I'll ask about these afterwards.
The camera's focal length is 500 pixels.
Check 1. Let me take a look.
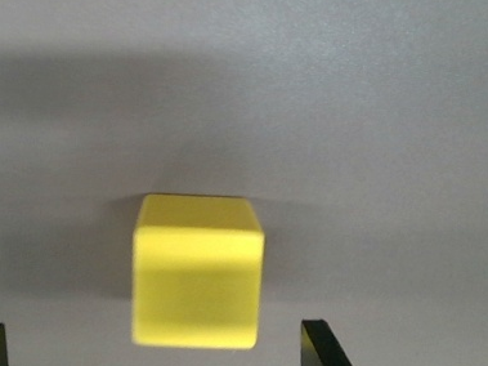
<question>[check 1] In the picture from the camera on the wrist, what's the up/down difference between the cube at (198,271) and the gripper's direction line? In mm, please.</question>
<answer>9 mm up</answer>
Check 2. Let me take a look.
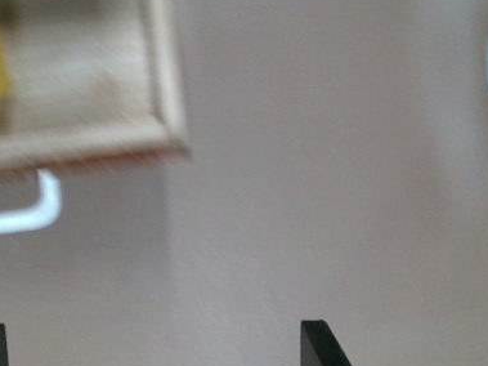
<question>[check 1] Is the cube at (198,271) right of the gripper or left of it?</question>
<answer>right</answer>
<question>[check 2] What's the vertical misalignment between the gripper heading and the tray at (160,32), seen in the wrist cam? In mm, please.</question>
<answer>111 mm up</answer>
